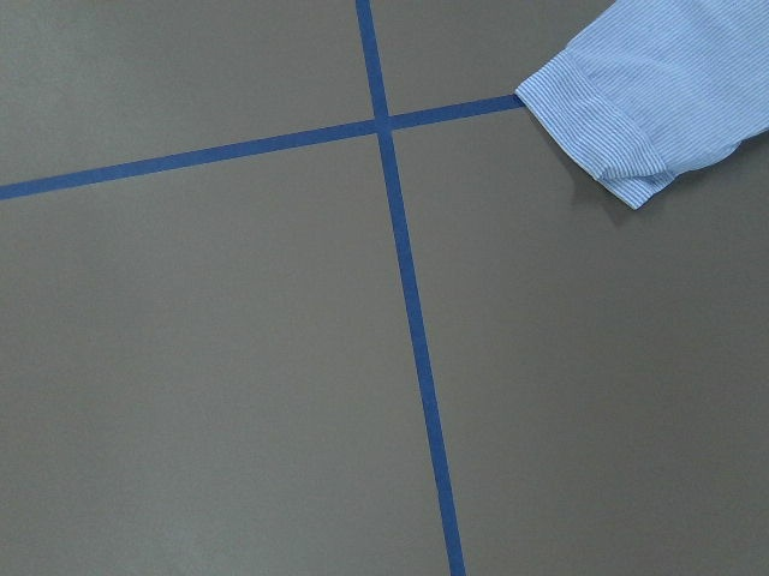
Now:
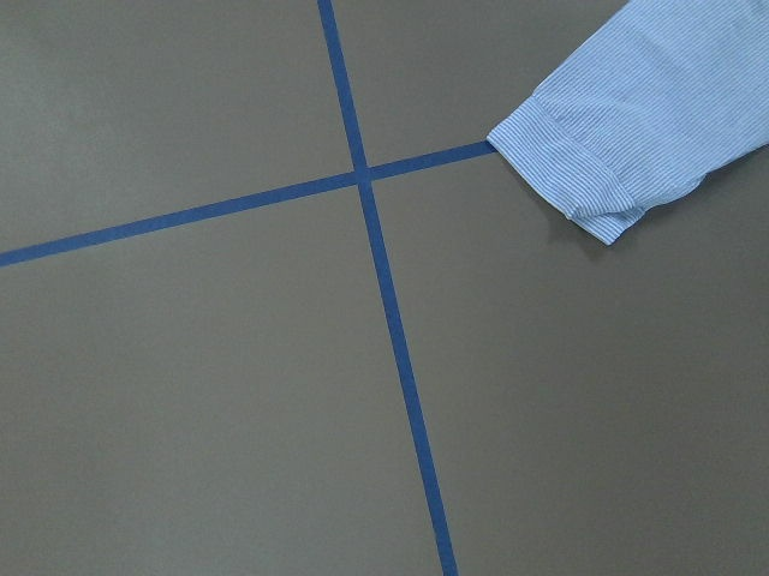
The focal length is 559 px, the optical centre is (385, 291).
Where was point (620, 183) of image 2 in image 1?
[652, 145]
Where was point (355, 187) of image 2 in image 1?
[374, 136]
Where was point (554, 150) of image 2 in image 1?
[585, 108]
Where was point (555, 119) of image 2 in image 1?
[588, 75]
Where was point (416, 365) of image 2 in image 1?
[428, 324]
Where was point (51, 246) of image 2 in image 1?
[55, 181]
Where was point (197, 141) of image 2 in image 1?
[212, 78]
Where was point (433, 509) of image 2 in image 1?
[437, 470]
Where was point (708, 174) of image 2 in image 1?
[743, 141]
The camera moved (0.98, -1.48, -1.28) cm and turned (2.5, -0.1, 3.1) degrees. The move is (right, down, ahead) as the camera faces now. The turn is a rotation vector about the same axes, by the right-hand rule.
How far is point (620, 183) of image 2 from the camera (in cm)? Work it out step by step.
In image 1: (652, 145)
Lens distortion: small
Corrected for the turn = (652, 145) rotated by (-2.5, 0.1, -3.1) degrees = (643, 157)
Disparity in y = 157 - 183 = -26 px
Pixels from centre = 157 - 291 = -134 px
Depth = (focal length · move down - pixels from centre · move ahead) / disparity = (559 · (-1.48) - (-134) · (-1.28)) / (-26) = (-827.32 - 171.52) / (-26) = -998.84 / (-26) = 38.4 cm
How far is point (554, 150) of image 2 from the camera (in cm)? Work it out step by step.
In image 1: (585, 108)
Lens distortion: small
Corrected for the turn = (585, 108) rotated by (-2.5, 0.1, -3.1) degrees = (574, 124)
Disparity in y = 124 - 150 = -26 px
Pixels from centre = 124 - 291 = -167 px
Depth = (focal length · move down - pixels from centre · move ahead) / disparity = (559 · (-1.48) - (-167) · (-1.28)) / (-26) = (-827.32 - 213.76) / (-26) = -1041.08 / (-26) = 40.0 cm
